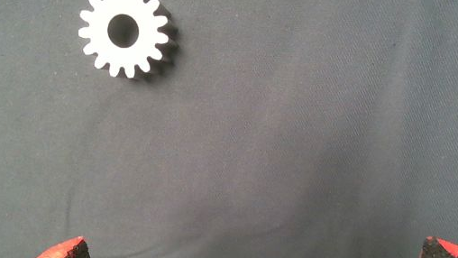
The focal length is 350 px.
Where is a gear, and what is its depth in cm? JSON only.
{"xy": [125, 31], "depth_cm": 16.4}
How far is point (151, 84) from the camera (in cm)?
18.5
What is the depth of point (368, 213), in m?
0.195
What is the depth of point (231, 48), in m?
0.179
